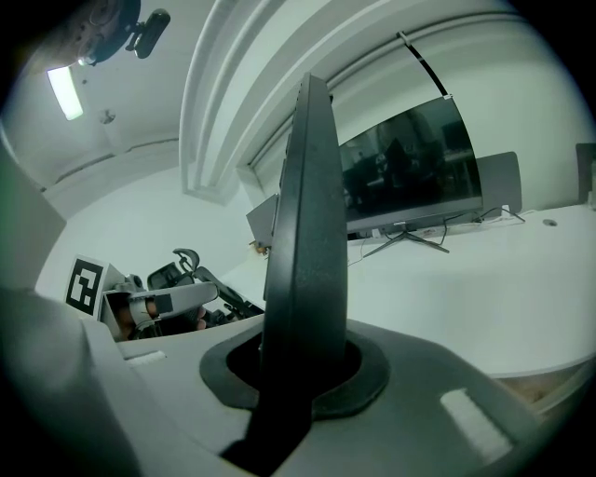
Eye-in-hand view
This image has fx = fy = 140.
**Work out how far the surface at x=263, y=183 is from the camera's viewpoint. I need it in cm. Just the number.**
156.6

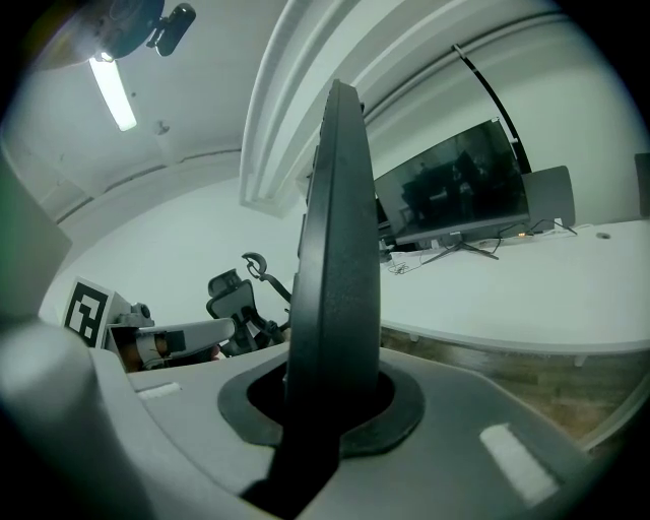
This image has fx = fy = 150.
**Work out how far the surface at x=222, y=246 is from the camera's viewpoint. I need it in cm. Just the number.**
188.5

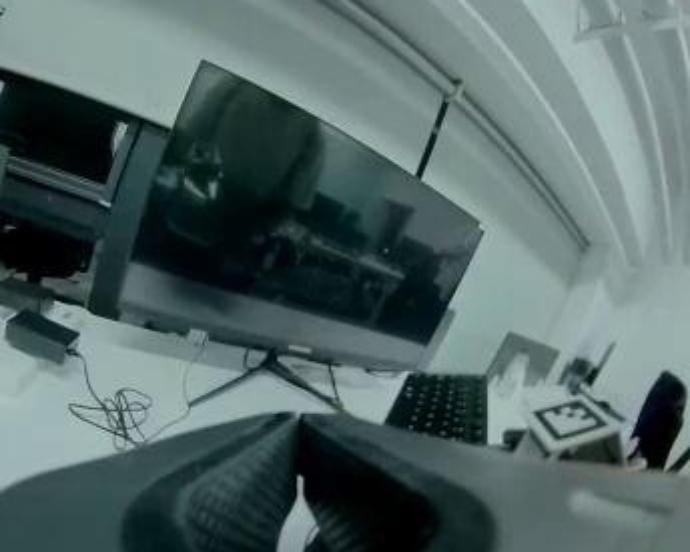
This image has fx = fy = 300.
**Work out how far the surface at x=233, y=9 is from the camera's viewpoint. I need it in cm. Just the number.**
62.3

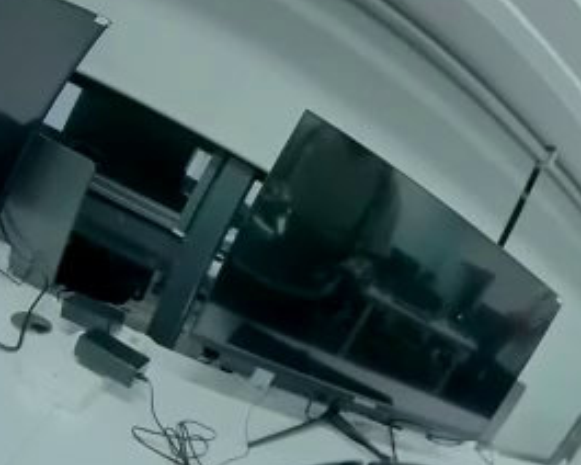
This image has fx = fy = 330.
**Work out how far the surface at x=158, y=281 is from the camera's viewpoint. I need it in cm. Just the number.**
96.9

